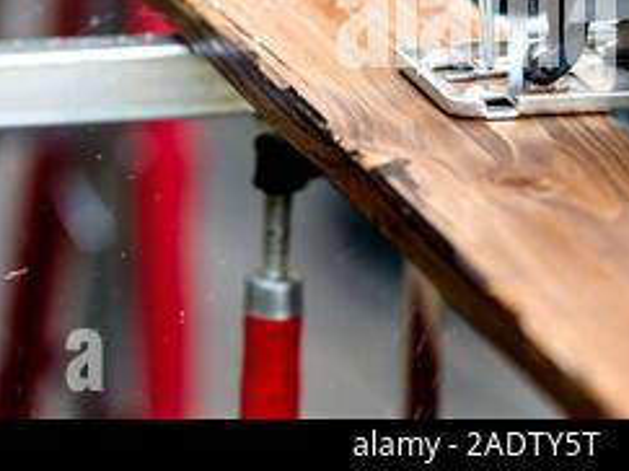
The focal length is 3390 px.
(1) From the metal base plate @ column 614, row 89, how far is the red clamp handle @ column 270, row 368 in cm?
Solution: 22.2 centimeters
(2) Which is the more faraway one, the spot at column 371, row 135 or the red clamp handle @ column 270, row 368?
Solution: the red clamp handle @ column 270, row 368
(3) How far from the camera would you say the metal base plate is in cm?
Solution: 105.3 centimeters
